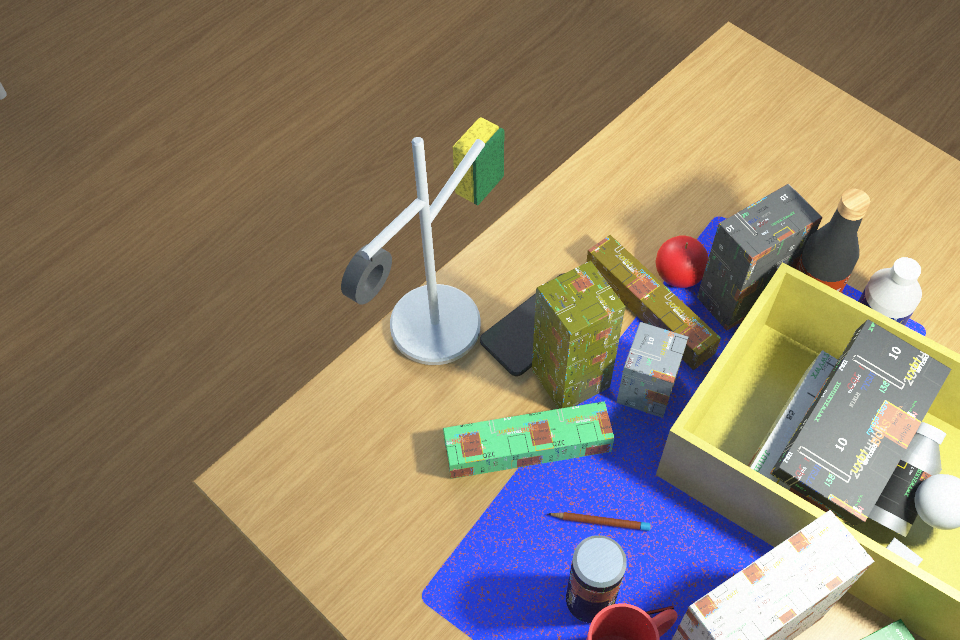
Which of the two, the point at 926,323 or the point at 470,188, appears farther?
the point at 926,323

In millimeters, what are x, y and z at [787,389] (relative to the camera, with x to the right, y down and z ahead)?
(369, 83, 1297)

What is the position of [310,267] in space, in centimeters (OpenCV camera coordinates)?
(-34.3, -10.6, 218.2)

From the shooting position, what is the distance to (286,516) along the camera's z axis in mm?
1227

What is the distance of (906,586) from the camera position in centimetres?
108.5

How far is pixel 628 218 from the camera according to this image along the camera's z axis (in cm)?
143.5

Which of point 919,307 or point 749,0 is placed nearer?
point 919,307

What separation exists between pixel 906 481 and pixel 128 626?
1282mm

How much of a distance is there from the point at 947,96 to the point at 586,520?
1660 mm

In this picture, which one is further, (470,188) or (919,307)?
(919,307)

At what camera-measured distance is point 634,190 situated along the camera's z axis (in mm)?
1459

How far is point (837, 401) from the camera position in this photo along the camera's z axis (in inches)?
44.53

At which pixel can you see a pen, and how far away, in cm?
(602,521), 120.9 cm

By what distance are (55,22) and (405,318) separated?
1.669 meters

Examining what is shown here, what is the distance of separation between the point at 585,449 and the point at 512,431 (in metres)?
0.087

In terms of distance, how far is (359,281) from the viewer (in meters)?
1.099

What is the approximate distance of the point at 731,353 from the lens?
1.190m

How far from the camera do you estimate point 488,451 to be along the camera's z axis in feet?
4.004

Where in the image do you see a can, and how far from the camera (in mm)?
(595,576), 1049 mm
